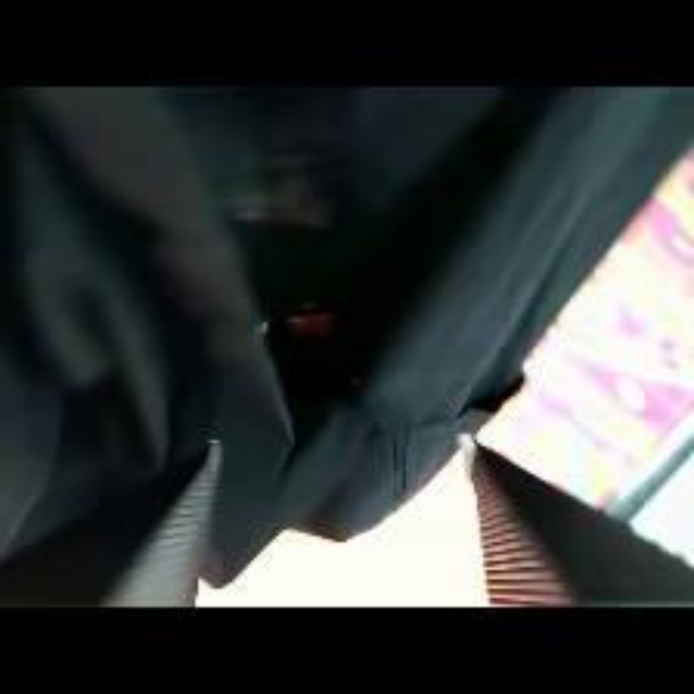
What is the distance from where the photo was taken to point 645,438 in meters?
0.613

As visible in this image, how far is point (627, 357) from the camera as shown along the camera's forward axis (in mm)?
648

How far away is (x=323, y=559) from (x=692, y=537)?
29.4 centimetres

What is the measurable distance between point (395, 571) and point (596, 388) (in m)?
0.255

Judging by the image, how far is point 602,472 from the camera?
23.17 inches

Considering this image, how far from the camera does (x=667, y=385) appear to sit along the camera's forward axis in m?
0.646

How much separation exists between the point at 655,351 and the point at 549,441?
154 mm

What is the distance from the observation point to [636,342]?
2.162ft

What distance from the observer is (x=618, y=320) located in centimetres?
66.4

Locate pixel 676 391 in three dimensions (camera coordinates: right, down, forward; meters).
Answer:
(0.306, 0.029, 0.644)

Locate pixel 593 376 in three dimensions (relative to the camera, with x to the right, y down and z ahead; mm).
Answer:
(228, 15, 629)

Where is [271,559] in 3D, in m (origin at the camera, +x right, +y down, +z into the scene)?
(-0.033, 0.126, 0.468)

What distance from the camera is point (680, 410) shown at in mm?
635

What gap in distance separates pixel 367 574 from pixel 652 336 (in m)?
0.363

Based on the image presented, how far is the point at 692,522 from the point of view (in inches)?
22.50

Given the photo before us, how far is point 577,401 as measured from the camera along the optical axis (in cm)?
61.2

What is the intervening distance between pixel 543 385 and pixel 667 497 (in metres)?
0.128

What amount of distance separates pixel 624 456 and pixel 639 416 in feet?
0.144
